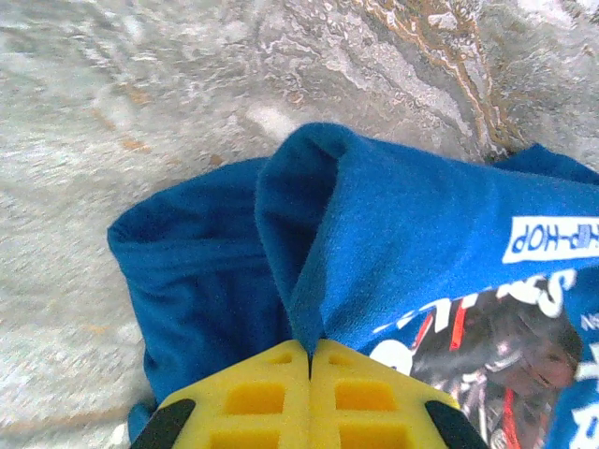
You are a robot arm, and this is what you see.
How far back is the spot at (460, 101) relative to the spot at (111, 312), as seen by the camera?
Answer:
0.030m.
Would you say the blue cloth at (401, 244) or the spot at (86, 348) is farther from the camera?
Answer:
The spot at (86, 348), by depth.
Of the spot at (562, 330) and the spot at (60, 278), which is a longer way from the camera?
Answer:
It's the spot at (562, 330).
